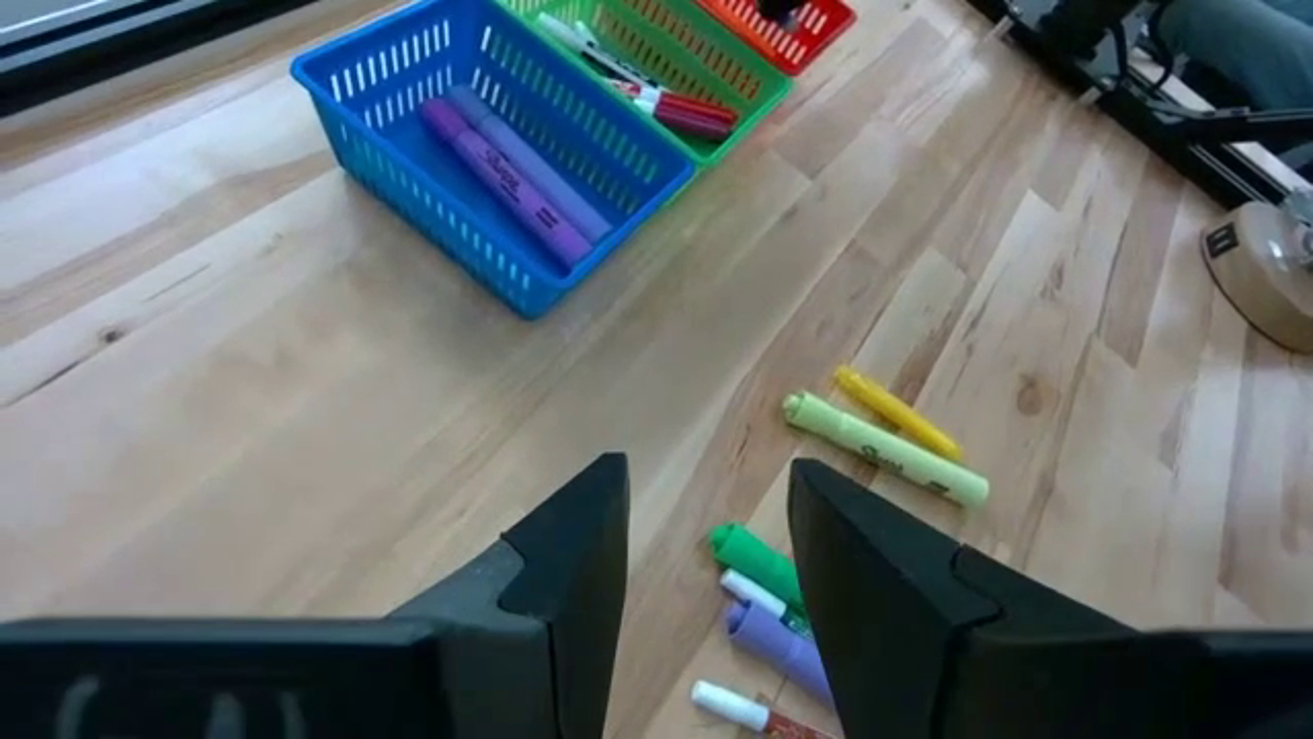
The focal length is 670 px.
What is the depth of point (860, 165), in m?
0.476
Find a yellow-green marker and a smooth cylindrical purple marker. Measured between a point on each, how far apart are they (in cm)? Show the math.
Yellow-green marker: at (809, 411), depth ≈ 34.5 cm
Smooth cylindrical purple marker: at (581, 214), depth ≈ 34.4 cm
Gap in the image plane ≈ 15.6 cm
Depth gap = 34.5 − 34.4 = 0.1 cm
Distance = √(gap in the image plane² + depth gap²) = √(15.6² + 0.1²) = 15.6 cm
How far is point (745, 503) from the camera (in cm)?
32.4
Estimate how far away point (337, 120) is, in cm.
28.5
